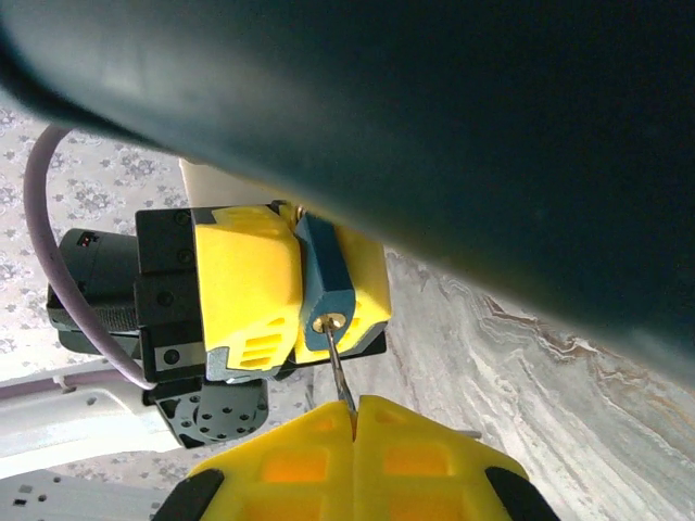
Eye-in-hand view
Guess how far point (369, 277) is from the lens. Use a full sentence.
From the look of it, point (369, 277) is 113 millimeters from the camera.
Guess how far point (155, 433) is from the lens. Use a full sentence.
From the look of it, point (155, 433) is 277 millimeters from the camera.
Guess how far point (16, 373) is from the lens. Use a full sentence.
From the look of it, point (16, 373) is 636 millimeters from the camera.
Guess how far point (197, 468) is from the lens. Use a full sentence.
From the look of it, point (197, 468) is 66 millimeters from the camera.
